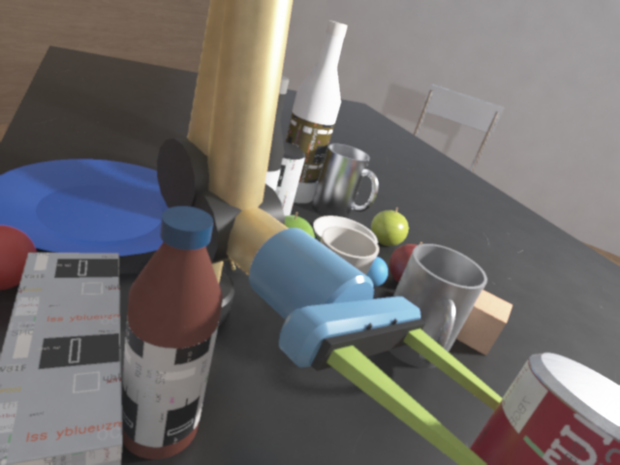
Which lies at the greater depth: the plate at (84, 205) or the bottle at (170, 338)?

plate

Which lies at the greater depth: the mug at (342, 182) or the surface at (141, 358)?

mug at (342, 182)

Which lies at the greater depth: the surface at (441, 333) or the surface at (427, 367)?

surface at (427, 367)

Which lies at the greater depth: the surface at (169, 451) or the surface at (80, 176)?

surface at (80, 176)

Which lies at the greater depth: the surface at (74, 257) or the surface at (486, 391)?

surface at (74, 257)

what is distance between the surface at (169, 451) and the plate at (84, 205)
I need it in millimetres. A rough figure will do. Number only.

390

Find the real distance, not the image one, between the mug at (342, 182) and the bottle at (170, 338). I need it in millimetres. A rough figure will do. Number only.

506

